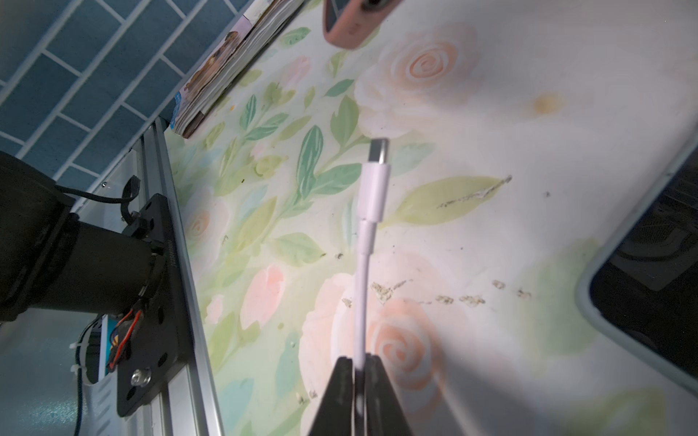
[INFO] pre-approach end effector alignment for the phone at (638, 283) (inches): right 3.8; up 1.4
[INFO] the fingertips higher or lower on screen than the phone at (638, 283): lower
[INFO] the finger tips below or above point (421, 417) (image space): above
